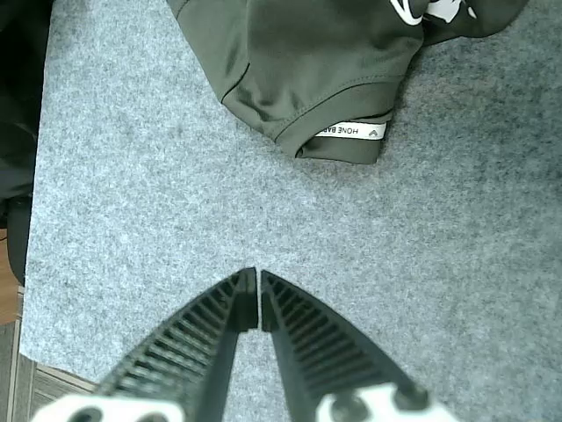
Pixel (x=130, y=130) appears at a camera distance of 13.4 inches.
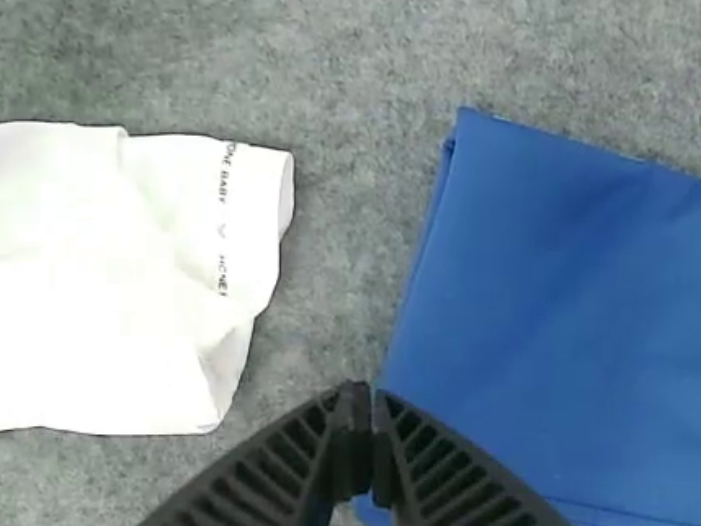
The folded blue shirt at (x=595, y=324) appears at a camera distance of 11.1 inches.
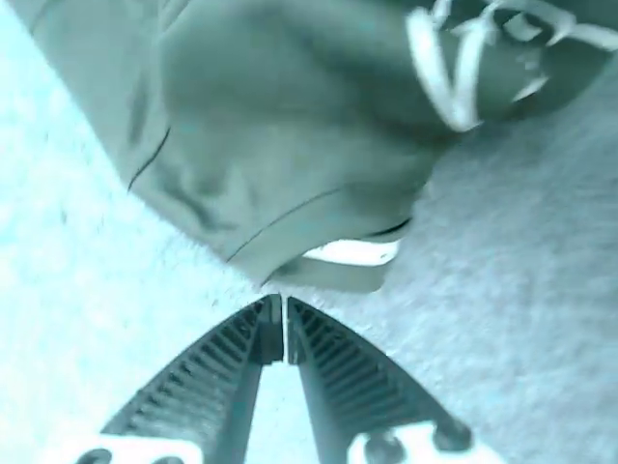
The dark shirt at (x=291, y=127) appears at a camera distance of 6.5 inches.
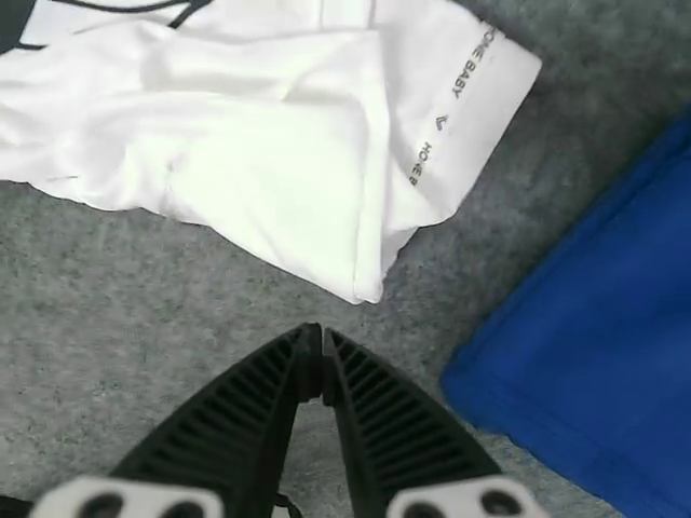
Pixel (x=358, y=193) appears at a camera distance of 7.4 inches.
